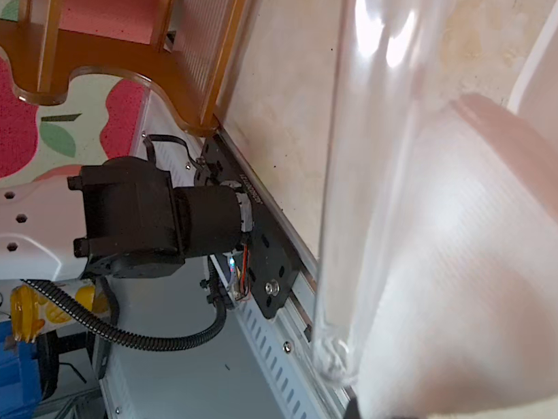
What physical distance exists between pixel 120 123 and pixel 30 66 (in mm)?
248

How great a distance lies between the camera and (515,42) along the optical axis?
226 mm

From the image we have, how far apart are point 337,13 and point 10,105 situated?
1.587 feet

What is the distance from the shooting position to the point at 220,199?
447 mm

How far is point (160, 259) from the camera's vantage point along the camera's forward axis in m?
0.398

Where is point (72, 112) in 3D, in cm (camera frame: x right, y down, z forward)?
(-27.2, -12.9, 69.1)

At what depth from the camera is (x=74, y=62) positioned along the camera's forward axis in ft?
1.712

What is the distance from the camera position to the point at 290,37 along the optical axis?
40.3 cm

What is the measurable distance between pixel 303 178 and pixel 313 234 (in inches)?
1.79

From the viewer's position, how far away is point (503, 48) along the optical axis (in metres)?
0.232

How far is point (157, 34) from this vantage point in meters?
0.604

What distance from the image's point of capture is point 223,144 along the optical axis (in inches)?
20.01

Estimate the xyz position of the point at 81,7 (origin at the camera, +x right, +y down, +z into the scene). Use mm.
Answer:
(-232, -232, 599)

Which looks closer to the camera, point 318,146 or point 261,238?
point 318,146

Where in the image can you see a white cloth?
(480, 298)

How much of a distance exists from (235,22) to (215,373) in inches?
13.81
